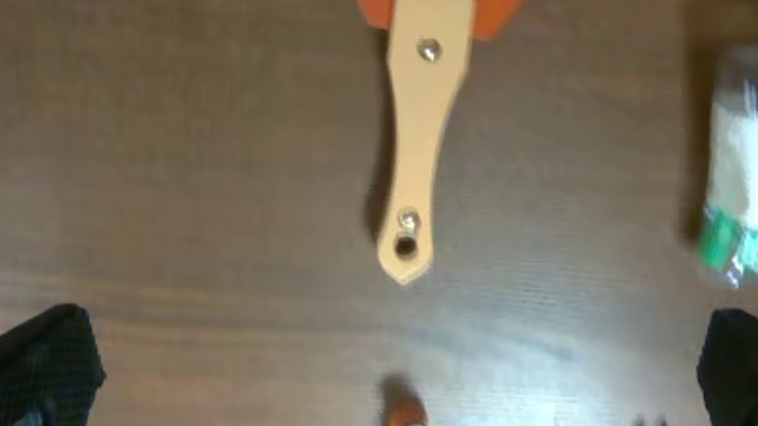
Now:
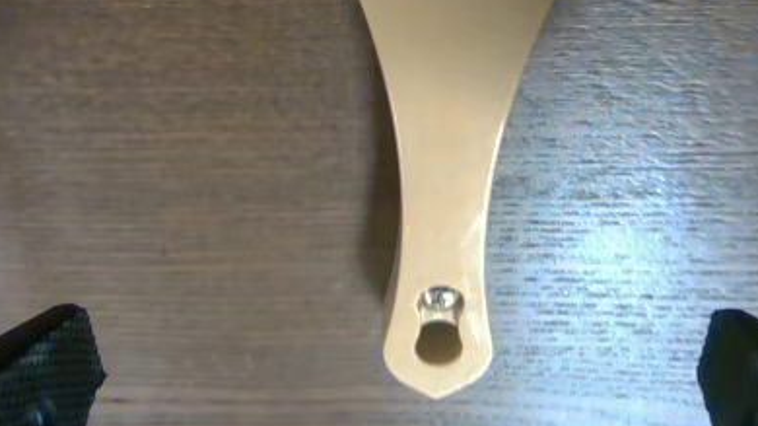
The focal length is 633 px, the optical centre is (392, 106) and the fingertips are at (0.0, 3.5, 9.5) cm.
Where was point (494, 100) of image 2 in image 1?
[440, 118]
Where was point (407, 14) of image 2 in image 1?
[410, 78]
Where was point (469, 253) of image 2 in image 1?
[425, 192]
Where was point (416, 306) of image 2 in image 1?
[398, 222]
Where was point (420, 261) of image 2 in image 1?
[404, 194]
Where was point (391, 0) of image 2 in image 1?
[404, 71]
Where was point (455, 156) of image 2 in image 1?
[423, 142]
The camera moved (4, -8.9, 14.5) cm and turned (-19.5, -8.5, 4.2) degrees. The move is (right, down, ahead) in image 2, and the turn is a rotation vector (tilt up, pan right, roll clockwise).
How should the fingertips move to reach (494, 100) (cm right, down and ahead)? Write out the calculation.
Match in image 1: (440, 118)
Lens distortion: small
Corrected for the turn = (440, 118) rotated by (19.5, 8.5, -4.2) degrees = (535, -115)
Parallax in y = -115 - 100 = -215 px
Pixels from centre = -115 - 106 = -221 px
Depth = (focal length * move down - pixels from centre * move ahead) / parallax = (633 * (-8.9) - (-221) * 14.5) / (-215) = (-5633.7 - (-3204.5)) / (-215) = -2429.2 / (-215) = 11.3 cm
Right of the camera = (x - centre x) * depth / focal length = (494 - 392) * 11.3 / 633 = 1.8 cm
Down from the camera = (y - centre y) * depth / focal length = (100 - 106) * 11.3 / 633 = -0.1 cm
Offset = (right, down, depth) - fingertips = (1.8, -0.1, 11.3) - (0.0, 3.5, 9.5) = (1.8, -3.6, 1.8) cm
Would closing now pinch that exact spot? no
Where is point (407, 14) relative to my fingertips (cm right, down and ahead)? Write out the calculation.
Match in image 1: (410, 78)
Lens distortion: small
Corrected for the turn = (410, 78) rotated by (19.5, 8.5, -4.2) degrees = (500, -158)
Parallax in y = -158 - 14 = -172 px
Pixels from centre = -158 - 106 = -264 px
Depth = (focal length * move down - pixels from centre * move ahead) / parallax = (633 * (-8.9) - (-264) * 14.5) / (-172) = (-5633.7 - (-3828)) / (-172) = -1805.7 / (-172) = 10.5 cm
Right of the camera = (x - centre x) * depth / focal length = (407 - 392) * 10.5 / 633 = 0.2 cm
Down from the camera = (y - centre y) * depth / focal length = (14 - 106) * 10.5 / 633 = -1.5 cm
Offset = (right, down, depth) - fingertips = (0.2, -1.5, 10.5) - (0.0, 3.5, 9.5) = (0.2, -5.0, 1.0) cm
Would closing now pinch that exact spot? no
